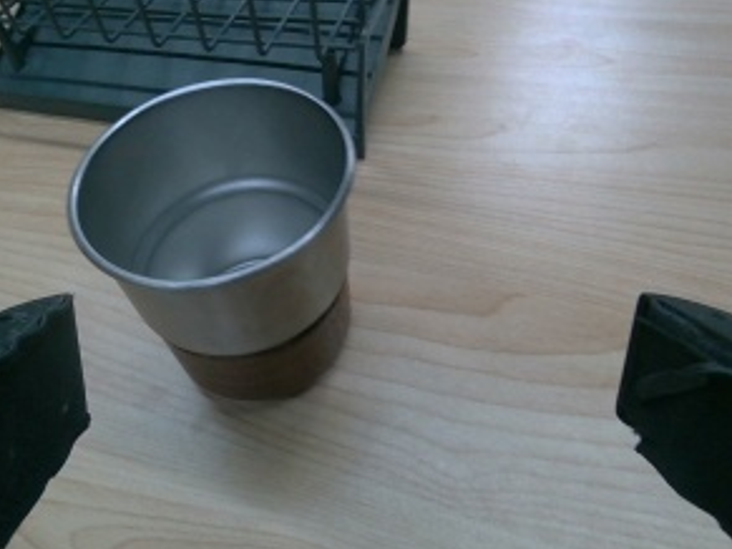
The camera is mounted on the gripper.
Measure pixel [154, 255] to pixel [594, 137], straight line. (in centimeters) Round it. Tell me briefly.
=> Around 20 centimetres, point to point.
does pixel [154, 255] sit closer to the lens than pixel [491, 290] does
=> yes
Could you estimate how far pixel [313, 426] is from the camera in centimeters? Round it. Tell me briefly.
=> About 19 centimetres.
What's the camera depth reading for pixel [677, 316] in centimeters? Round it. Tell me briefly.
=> It's about 8 centimetres away.
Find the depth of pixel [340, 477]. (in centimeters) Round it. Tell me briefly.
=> About 18 centimetres.
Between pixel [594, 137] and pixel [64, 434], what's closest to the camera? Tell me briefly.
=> Pixel [64, 434] is closer.
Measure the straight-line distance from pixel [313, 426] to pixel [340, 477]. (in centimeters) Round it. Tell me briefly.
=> 2 centimetres
